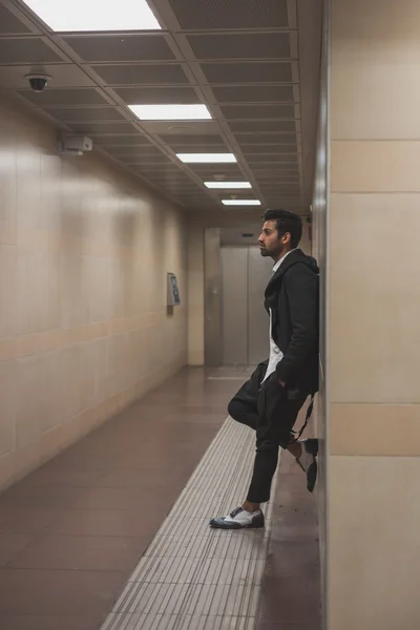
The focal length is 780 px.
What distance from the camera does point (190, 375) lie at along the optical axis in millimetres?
12461

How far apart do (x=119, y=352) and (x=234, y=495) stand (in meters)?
3.76

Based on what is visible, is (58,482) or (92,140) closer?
(58,482)

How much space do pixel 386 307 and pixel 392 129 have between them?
619mm

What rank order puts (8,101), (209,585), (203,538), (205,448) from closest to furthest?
(209,585) → (203,538) → (8,101) → (205,448)

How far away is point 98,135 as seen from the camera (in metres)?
6.88

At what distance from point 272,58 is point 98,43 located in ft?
3.35

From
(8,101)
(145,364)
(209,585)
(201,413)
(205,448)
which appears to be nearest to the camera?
(209,585)

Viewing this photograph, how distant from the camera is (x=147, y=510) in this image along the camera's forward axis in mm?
4840

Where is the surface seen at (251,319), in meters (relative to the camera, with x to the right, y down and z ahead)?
(0.78, 0.09, 14.71)

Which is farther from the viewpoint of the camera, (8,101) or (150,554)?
(8,101)

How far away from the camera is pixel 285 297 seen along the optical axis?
392cm

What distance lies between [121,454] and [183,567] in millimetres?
2755

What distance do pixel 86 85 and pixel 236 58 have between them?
3.70 feet

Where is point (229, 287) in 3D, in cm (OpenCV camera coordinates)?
(37, -52, 1477)

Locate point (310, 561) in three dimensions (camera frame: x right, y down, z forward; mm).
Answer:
(508, 1247, 3965)

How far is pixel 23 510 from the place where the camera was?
4.87 metres

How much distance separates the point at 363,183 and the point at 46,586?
7.66ft

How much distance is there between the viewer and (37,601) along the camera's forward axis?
3.45 m

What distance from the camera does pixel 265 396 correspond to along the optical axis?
4156 millimetres

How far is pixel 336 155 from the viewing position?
2744 mm

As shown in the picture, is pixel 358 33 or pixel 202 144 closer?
pixel 358 33

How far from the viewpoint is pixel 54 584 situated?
12.0 feet
